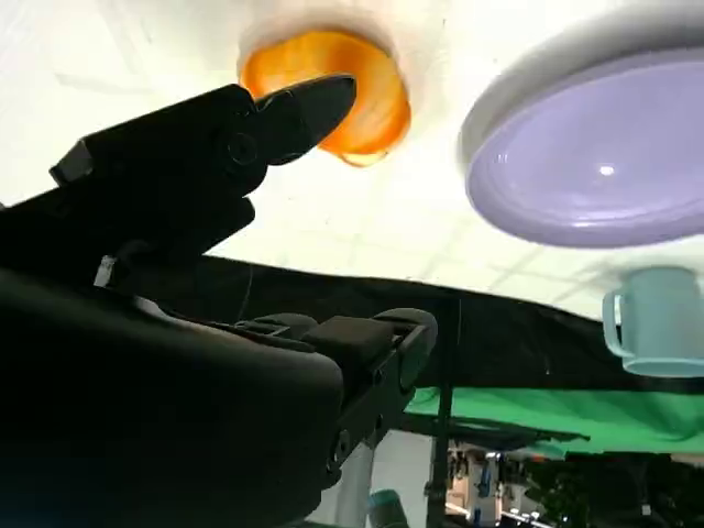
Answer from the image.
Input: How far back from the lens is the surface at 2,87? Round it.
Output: By my estimate, the surface at 2,87 is 32 cm from the camera.
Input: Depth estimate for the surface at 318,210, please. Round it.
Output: The depth at the surface at 318,210 is 40 cm.
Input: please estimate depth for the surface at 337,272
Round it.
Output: From the viewpoint of this photo, the surface at 337,272 is 53 cm away.
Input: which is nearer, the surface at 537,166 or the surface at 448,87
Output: Between the surface at 537,166 and the surface at 448,87, the one that comes first in depth is the surface at 448,87.
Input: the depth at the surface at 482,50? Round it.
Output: The camera's distance to the surface at 482,50 comes out to 22 cm.
